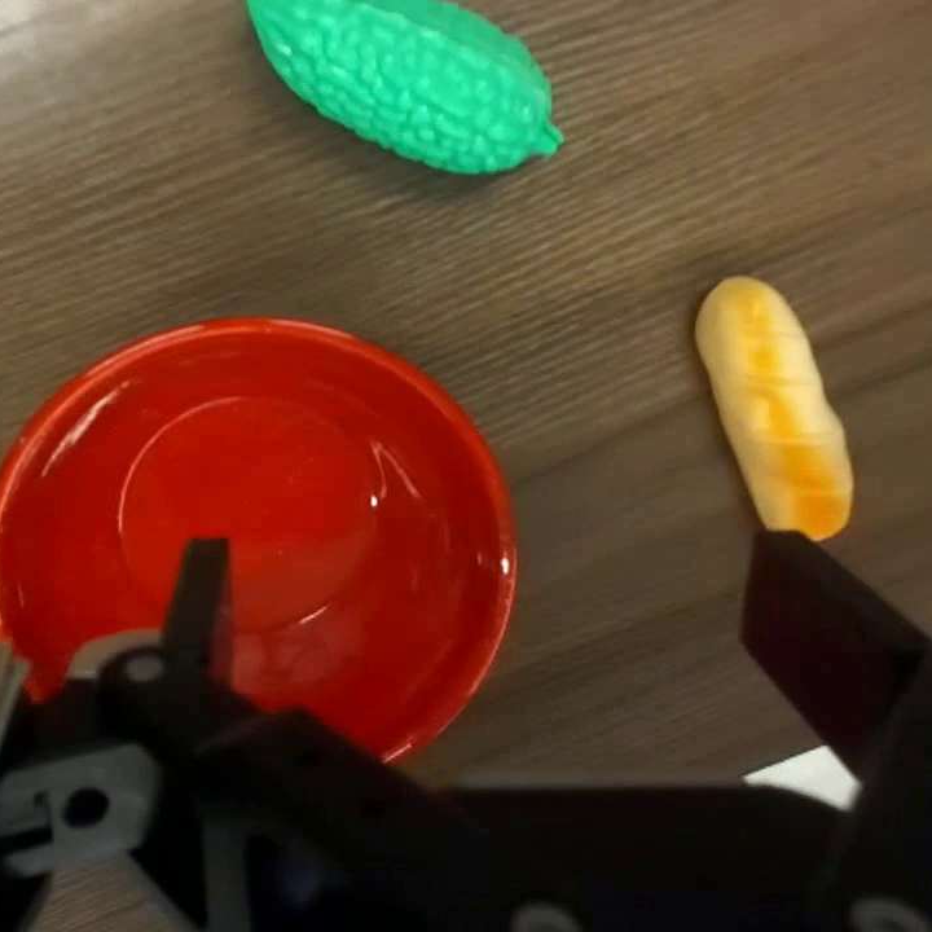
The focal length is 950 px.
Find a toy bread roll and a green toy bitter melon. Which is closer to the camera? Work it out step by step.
Toy bread roll: pixel (778, 413), depth ~ 32.1 cm
Green toy bitter melon: pixel (416, 83), depth ~ 26.1 cm
Comparison: 26.1 < 32.1
Closer: green toy bitter melon
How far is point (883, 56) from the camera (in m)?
0.308
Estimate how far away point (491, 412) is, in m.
0.337
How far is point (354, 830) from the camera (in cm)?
8.1
